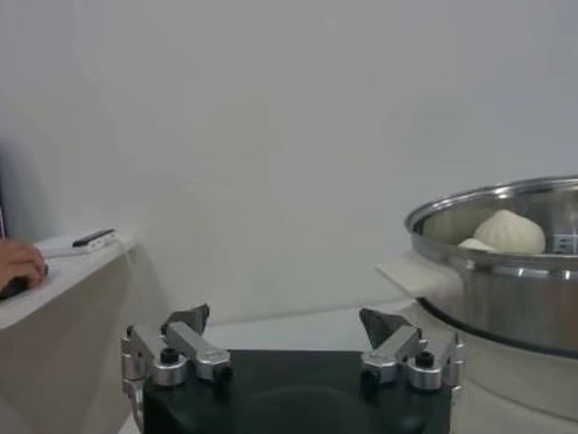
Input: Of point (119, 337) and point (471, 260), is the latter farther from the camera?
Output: Nope
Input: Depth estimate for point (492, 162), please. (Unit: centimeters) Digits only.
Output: 67.2
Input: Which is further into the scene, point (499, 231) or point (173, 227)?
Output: point (173, 227)
